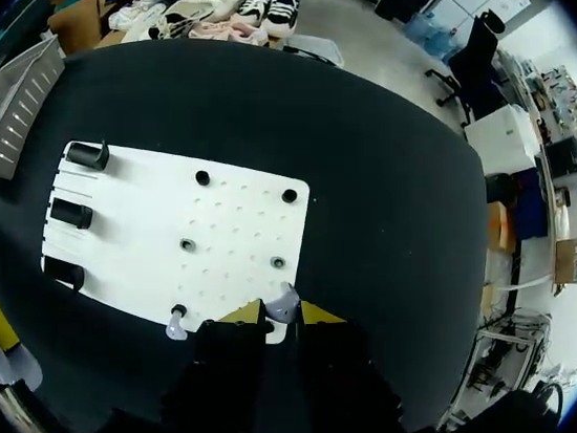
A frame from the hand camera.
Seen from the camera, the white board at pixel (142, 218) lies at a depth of 6.8in.
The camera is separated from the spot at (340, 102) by 9.8in.
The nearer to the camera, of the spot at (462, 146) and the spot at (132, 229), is the spot at (132, 229).
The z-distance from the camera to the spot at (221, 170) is 7.7in.
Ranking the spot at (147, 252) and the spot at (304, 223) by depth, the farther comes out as the spot at (304, 223).
